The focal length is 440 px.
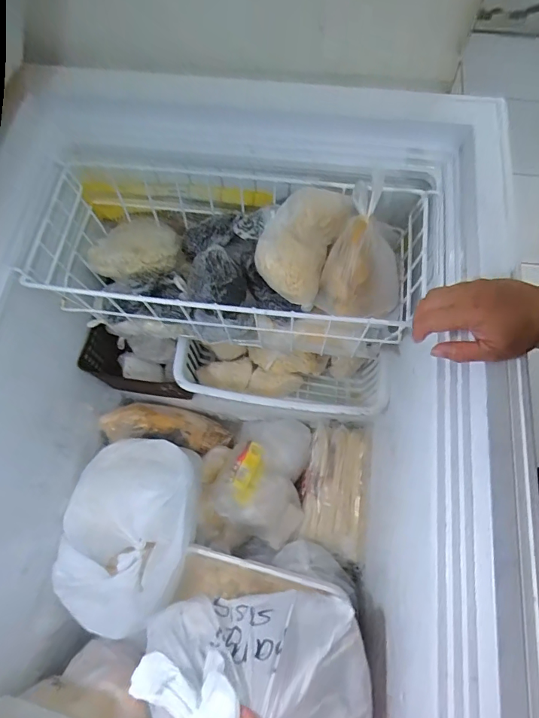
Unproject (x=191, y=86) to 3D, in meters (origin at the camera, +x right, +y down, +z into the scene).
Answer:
(-0.102, -0.356, 0.578)

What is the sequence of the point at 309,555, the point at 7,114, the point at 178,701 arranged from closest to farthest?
1. the point at 178,701
2. the point at 7,114
3. the point at 309,555

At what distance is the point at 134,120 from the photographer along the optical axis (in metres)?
0.60

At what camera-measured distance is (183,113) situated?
59.5 cm

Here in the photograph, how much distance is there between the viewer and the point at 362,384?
2.829 feet

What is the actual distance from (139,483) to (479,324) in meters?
0.59

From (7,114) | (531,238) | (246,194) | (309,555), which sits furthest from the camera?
(531,238)

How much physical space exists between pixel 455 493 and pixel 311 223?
14.34 inches

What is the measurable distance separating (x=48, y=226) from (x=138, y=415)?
367 mm

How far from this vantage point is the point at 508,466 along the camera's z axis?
402 millimetres

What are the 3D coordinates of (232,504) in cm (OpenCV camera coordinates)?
(-6.7, 26.7, 81.3)

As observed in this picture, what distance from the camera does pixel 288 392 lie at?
837mm

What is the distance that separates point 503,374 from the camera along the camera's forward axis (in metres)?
0.43

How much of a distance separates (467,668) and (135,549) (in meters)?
0.53

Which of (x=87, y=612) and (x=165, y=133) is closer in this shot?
(x=165, y=133)

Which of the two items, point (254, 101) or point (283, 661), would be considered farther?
point (254, 101)

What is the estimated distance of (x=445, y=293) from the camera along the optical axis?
0.45m

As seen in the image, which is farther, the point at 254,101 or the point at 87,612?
the point at 87,612

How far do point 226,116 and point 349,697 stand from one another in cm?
74.3

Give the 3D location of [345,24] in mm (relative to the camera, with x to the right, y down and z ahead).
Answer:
(115, -503, 666)

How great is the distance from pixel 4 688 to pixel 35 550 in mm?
237

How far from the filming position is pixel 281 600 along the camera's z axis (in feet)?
1.96

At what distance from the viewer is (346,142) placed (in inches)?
23.39
